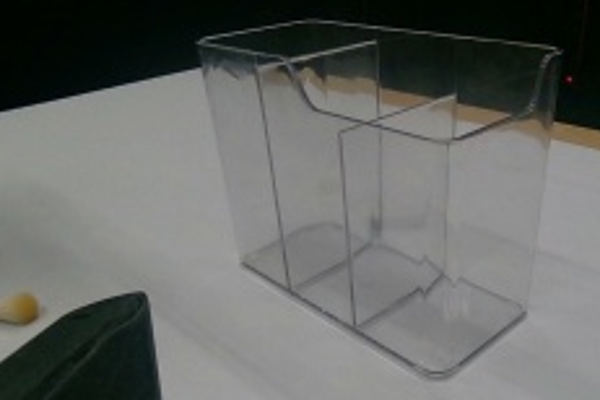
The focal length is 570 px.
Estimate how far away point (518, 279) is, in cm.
21.0
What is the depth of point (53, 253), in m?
0.290
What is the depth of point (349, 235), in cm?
19.5
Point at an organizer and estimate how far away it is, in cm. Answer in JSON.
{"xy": [383, 185], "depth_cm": 17.3}
